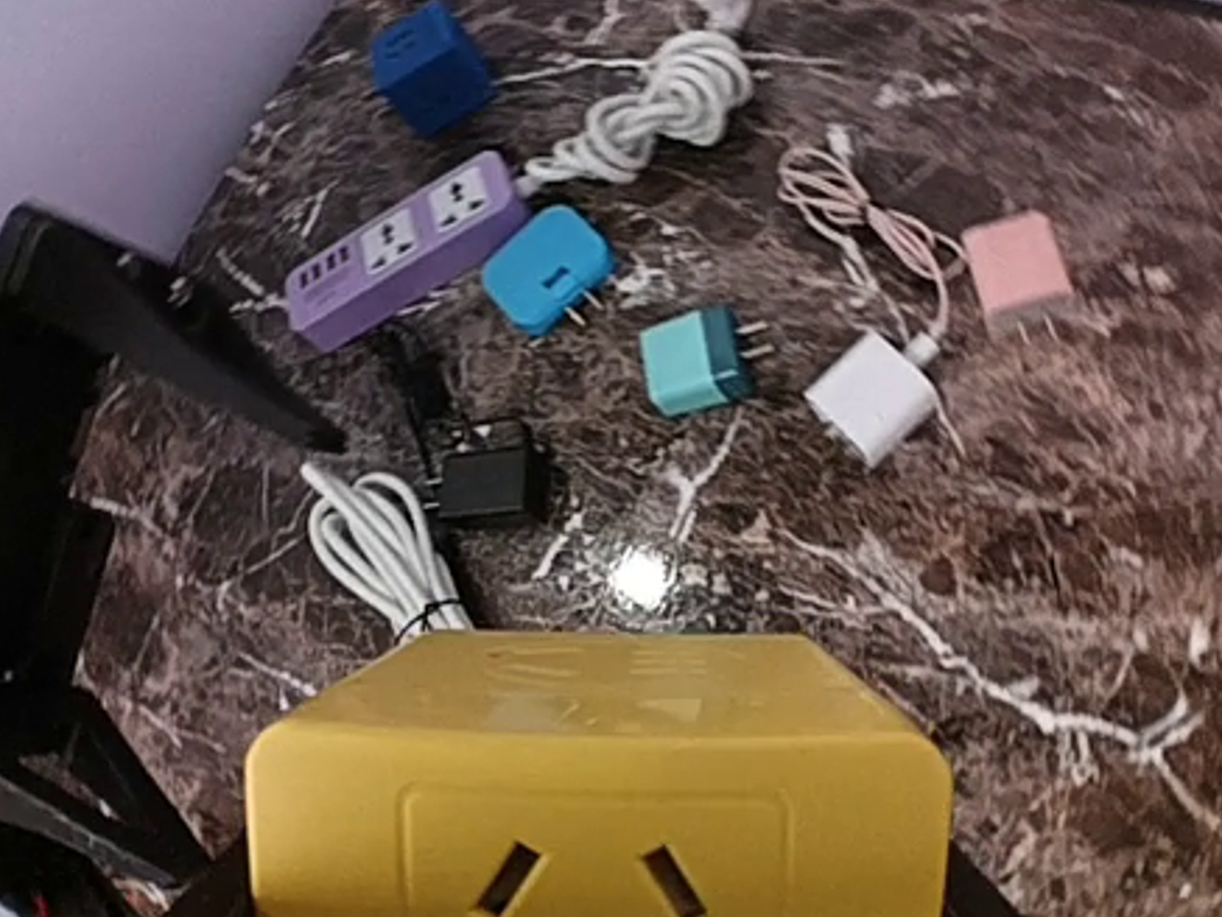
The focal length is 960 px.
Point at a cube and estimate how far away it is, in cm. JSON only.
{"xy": [429, 68], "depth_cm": 57.4}
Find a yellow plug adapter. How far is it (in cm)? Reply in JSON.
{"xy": [527, 837], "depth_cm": 7.3}
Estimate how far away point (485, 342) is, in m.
0.531
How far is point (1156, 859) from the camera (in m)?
0.294
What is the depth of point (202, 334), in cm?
19.5
